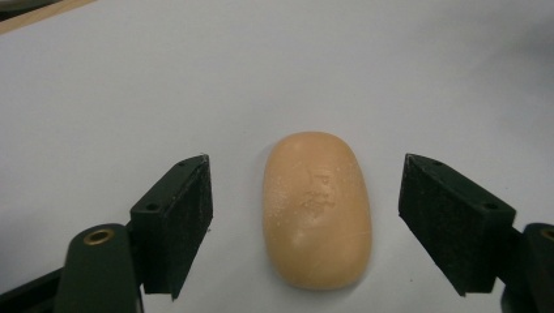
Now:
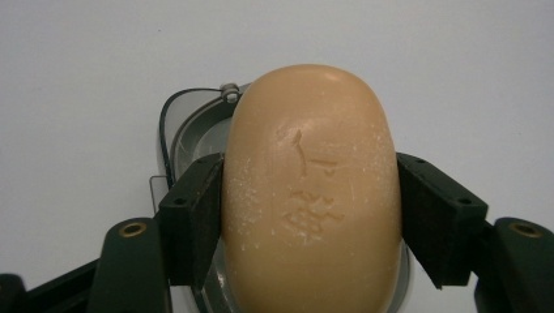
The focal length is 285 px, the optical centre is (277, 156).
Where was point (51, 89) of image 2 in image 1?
out of view
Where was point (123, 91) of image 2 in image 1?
out of view
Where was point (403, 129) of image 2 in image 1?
[116, 171]
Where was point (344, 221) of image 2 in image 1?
moved
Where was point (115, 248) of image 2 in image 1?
on the gripper
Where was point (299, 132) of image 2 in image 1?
moved
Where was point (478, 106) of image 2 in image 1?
[206, 115]
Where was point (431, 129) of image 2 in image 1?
[149, 160]
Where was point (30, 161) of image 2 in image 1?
out of view
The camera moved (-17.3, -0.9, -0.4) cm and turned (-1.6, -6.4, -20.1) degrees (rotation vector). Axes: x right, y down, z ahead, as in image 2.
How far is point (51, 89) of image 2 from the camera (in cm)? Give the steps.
Same point in image 1: out of view, so can't triangulate
Depth: about 20.2 cm
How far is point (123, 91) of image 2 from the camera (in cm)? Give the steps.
Same point in image 1: out of view, so can't triangulate
Depth: about 20.5 cm
